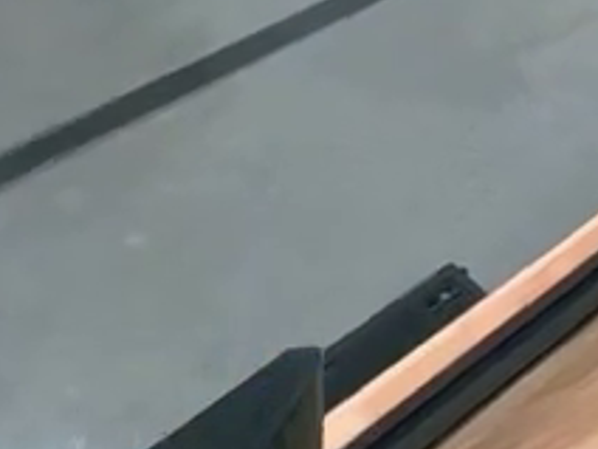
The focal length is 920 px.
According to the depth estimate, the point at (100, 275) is 1.5 m from the camera.
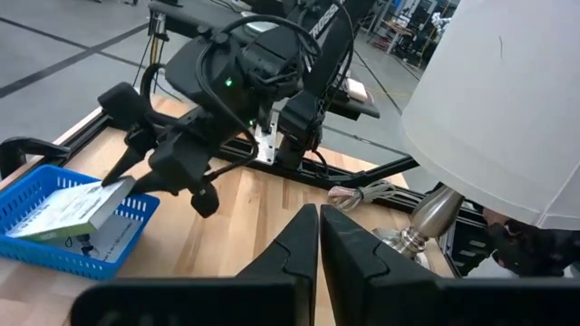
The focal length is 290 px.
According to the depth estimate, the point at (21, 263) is 0.3 m from the camera.
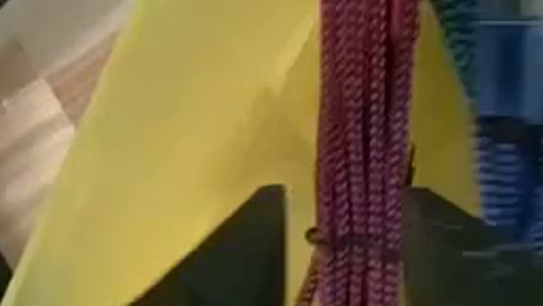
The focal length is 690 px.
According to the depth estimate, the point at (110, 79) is 0.1 m from the camera.
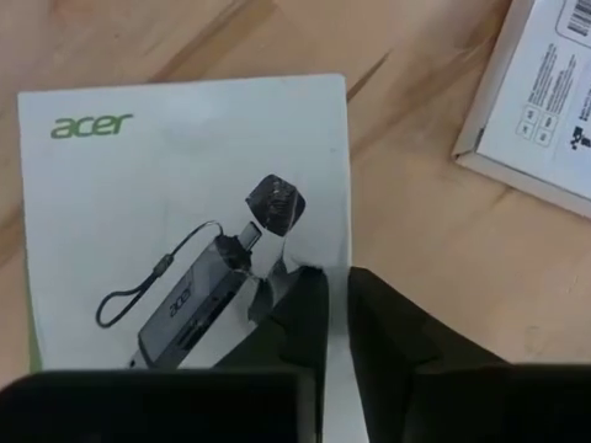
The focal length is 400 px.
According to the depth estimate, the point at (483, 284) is 0.1 m from the camera.
